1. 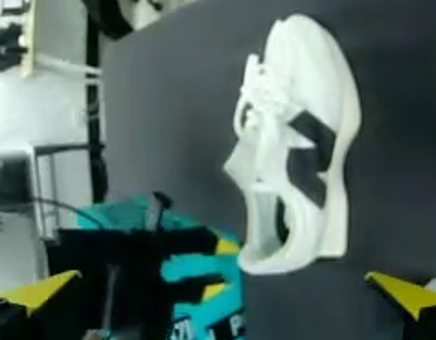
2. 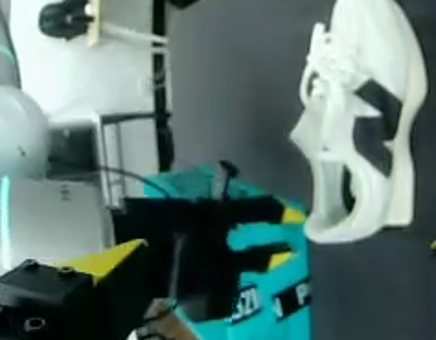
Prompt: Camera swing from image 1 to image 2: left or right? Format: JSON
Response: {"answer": "left"}

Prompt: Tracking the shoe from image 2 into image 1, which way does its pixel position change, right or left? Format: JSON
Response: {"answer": "left"}

